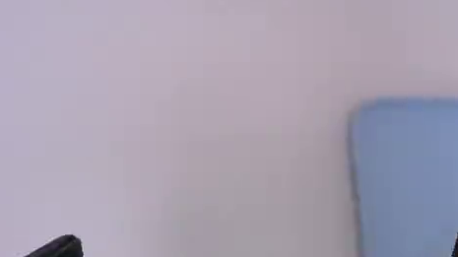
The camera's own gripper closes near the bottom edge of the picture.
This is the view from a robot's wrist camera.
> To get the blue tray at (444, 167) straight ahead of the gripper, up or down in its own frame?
Down.
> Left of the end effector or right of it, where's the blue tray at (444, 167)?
Right.
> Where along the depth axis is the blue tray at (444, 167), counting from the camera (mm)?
365 millimetres.
